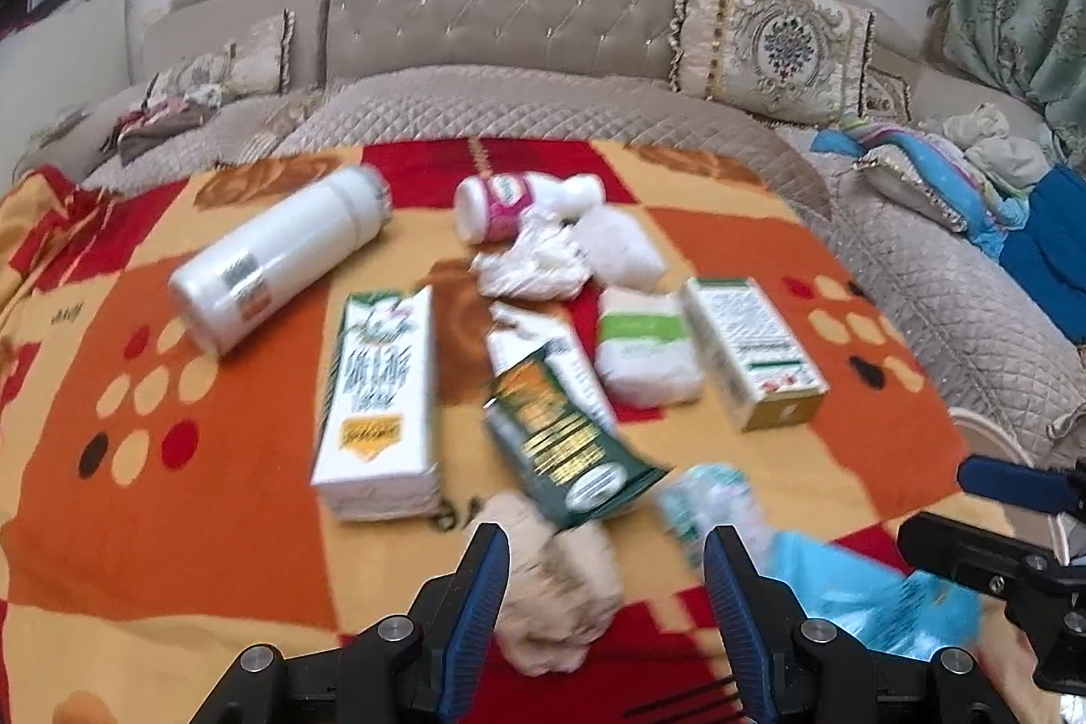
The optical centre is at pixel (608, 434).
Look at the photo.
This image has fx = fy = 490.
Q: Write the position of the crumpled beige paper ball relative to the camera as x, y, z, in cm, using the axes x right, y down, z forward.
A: (-1.6, 5.8, 14.9)
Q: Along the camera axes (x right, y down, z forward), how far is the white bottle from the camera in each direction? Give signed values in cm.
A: (-19.5, -9.1, 23.5)
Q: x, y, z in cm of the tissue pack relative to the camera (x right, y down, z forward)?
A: (2.1, -3.9, 25.7)
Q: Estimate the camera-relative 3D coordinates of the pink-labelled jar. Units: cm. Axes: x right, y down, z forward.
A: (-7.0, -14.5, 30.2)
